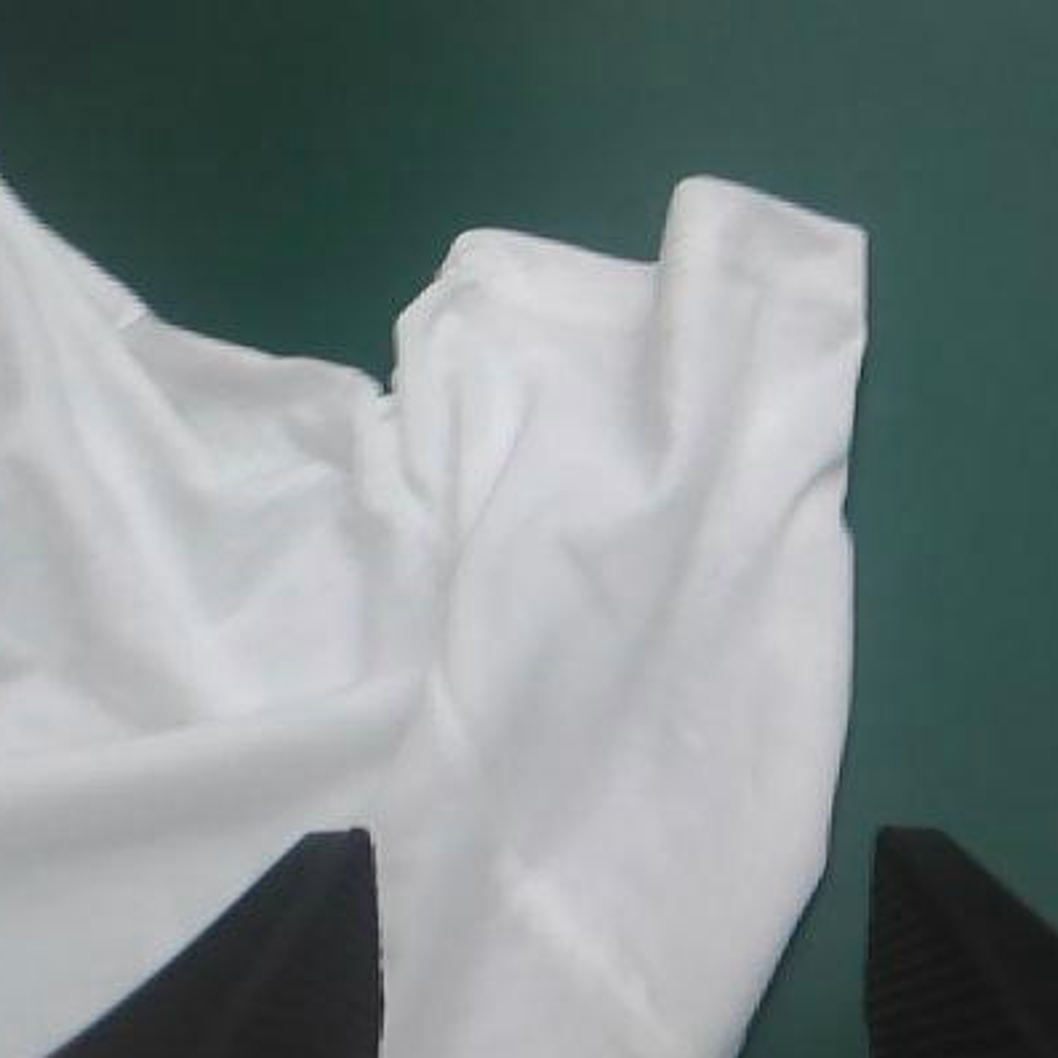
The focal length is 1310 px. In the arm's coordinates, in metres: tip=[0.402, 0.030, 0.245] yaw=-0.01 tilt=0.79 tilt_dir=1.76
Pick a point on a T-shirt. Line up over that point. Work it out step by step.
T-shirt: at (630, 534)
Spot straight below the gripper: (751, 1044)
Gap right in the image ≈ -0.026 m
Gap up in the image ≈ 0.115 m
Image right, in the arm's axes = (cos(yaw), sin(yaw)) = (cos(-0.01), sin(-0.01)) = (1.000, -0.010)
Image up, in the arm's axes = (-sin(yaw), cos(yaw)) = (0.010, 1.000)
Move = gap right × image right + gap up × image up = -0.026 × (1.000, -0.010) + 0.115 × (0.010, 1.000) = (-0.025, 0.115) m
Target = tip + move = (0.402, 0.030) + (-0.025, 0.115) = (0.377, 0.145) m
Length of the move = √((-0.025)² + 0.115²) = 0.118 m
Lined up already (within 0.02 m)? 0.118 ≥ 0.02, so no
